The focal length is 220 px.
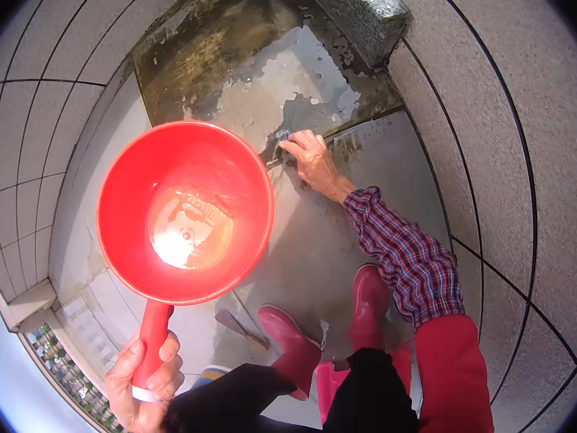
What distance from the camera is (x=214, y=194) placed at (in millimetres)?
318

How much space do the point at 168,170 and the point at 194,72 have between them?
342 millimetres

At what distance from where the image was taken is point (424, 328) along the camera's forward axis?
0.186 meters

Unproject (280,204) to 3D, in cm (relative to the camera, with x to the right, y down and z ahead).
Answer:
(-1.8, -2.6, 50.0)

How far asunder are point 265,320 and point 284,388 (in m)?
0.199

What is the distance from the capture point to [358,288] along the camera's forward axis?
0.474 metres

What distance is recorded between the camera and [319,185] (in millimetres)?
387

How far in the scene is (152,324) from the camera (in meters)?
0.163

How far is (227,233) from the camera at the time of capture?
0.322 metres

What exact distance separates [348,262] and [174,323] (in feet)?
1.988

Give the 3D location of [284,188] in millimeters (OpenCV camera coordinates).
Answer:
(-9, -61, 487)

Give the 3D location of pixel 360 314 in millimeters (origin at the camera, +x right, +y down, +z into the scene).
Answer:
(163, 220, 450)

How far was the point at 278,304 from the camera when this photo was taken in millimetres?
558

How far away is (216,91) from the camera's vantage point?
0.448 m

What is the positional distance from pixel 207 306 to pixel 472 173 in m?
0.726

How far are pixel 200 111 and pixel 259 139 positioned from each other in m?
0.173

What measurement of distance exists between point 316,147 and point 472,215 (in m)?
0.315

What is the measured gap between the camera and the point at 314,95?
0.420 metres
